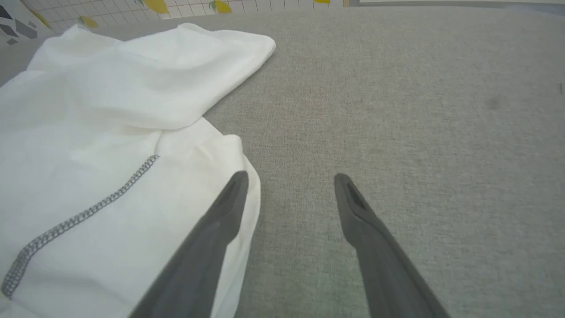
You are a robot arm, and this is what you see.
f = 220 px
what is distance of point <270, 79> to the camera
1. 11 cm
2. 21 cm
2
What is the Euclidean distance between point <270, 79> and point <226, 134>?
1. 7 cm
2. 17 cm
3. 11 cm
1
Distance of point <427, 100> from the lens?
1. 31 cm
2. 18 cm
2
Quick one: depth of point <52, 144>?
1. 35 cm
2. 17 cm
2
Tell me which of point <181, 168> and point <191, 103> sits nearer to the lens.
1. point <181, 168>
2. point <191, 103>
1
Depth estimate for point <474, 119>, please.
1. 110 cm
2. 32 cm
3. 17 cm
4. 59 cm
3
Need depth of point <226, 134> from the camera.
1. 12 cm
2. 18 cm
2
